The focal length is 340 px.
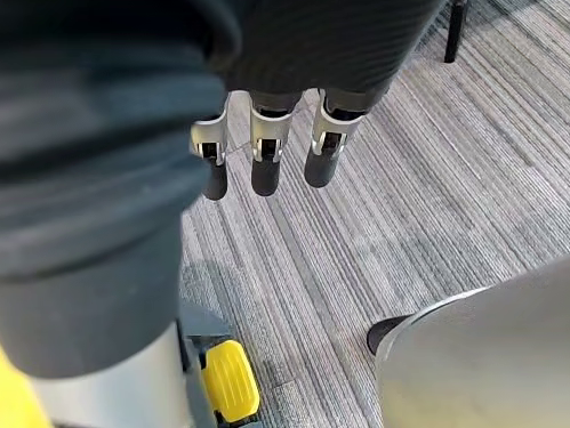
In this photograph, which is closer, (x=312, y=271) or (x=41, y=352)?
(x=41, y=352)

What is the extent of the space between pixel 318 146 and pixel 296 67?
0.088 meters

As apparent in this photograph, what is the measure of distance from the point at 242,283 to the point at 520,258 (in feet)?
1.447

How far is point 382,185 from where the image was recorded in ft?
2.070

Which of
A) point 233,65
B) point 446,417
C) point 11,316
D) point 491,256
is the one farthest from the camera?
point 491,256

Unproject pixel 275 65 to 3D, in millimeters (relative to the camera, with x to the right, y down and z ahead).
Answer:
(-2, -31, 72)

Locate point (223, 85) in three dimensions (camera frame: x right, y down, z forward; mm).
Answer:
(-11, -23, 62)

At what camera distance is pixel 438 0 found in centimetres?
6.9

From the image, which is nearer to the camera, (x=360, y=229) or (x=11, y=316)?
(x=11, y=316)

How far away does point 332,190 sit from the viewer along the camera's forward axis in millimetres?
657

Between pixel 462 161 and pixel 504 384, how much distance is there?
57.0 centimetres

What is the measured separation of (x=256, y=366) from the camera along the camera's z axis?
60.5cm

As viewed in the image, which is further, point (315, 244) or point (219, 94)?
point (315, 244)

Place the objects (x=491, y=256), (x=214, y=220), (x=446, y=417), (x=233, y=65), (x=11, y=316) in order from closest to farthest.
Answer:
(x=11, y=316) → (x=233, y=65) → (x=446, y=417) → (x=491, y=256) → (x=214, y=220)

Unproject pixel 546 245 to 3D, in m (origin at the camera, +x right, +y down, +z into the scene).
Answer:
(0.369, 0.045, 0.536)

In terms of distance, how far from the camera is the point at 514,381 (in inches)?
3.71

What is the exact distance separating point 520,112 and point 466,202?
17.1 cm

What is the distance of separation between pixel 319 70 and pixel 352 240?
55.8cm

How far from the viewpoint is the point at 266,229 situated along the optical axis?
67.7cm

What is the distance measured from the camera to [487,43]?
649 millimetres

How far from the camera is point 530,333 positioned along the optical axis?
87 millimetres

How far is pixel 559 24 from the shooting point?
62.1 cm
